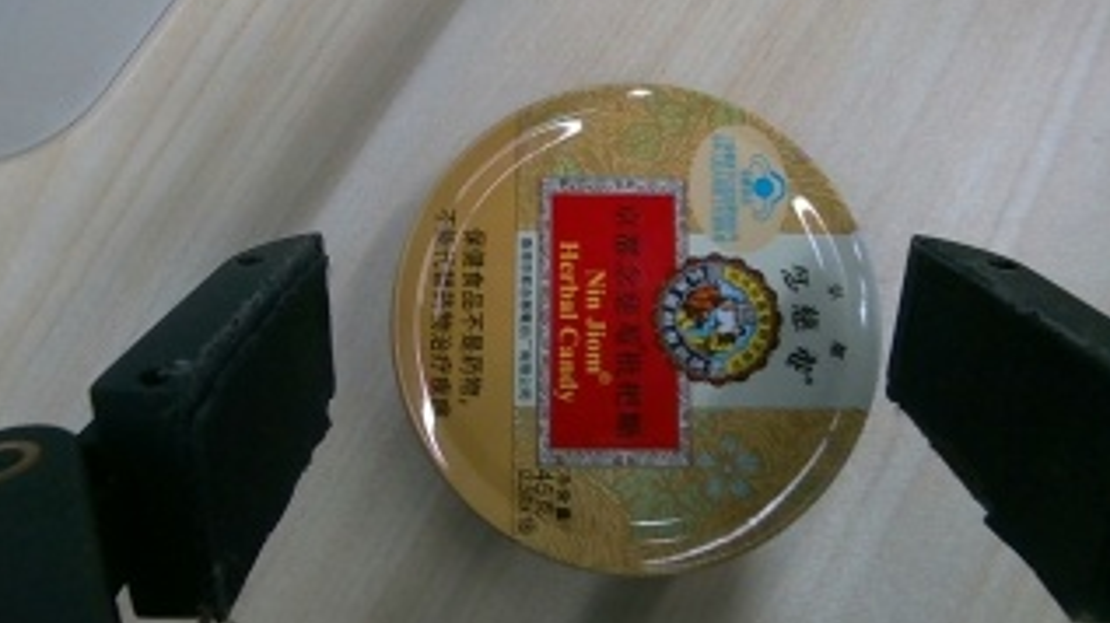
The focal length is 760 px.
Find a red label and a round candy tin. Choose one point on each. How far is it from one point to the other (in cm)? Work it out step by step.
Red label: pixel (614, 229), depth ≈ 11.0 cm
Round candy tin: pixel (635, 334), depth ≈ 10.8 cm
Offset in the image plane ≈ 1.5 cm
Depth offset = 11.0 − 10.8 = 0.2 cm
Total distance = √(offset in the image plane² + depth offset²) = √(1.5² + 0.2²) = 1.5 cm
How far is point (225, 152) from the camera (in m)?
0.137
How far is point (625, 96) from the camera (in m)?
0.114
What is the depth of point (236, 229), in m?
0.134
